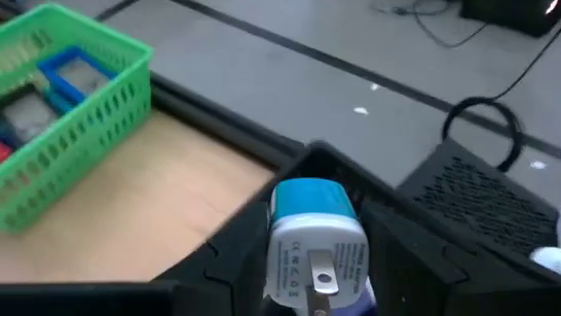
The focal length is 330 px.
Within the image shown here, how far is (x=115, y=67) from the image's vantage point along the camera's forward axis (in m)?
0.253

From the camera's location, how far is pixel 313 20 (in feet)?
5.754

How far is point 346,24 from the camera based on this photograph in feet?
5.729

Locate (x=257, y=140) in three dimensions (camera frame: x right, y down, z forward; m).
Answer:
(-0.016, -0.012, 0.235)

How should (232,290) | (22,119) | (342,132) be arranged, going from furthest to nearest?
(342,132) → (22,119) → (232,290)

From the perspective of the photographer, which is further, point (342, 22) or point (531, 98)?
point (342, 22)

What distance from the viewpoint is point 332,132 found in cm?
130.9

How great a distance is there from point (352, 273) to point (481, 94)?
65.31 inches

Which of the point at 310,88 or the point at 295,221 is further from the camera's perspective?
the point at 310,88

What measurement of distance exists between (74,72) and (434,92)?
149.5 centimetres

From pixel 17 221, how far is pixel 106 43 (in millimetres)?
132

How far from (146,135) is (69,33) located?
9.9 centimetres

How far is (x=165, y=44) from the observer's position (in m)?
1.598

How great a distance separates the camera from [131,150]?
248mm

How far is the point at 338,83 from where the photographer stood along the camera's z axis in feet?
4.831

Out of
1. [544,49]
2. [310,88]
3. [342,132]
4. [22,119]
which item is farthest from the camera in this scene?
[544,49]

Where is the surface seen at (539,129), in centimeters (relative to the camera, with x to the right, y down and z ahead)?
(108.5, -12.0, 138.5)

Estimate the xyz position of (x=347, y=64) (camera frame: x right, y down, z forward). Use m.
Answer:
(0.314, -0.436, 1.562)

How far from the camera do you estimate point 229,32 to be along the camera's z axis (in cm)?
167.1

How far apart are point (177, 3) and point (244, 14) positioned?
0.382 meters

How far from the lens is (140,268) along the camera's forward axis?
0.199m

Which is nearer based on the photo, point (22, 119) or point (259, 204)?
point (259, 204)

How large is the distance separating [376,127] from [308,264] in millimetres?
1304
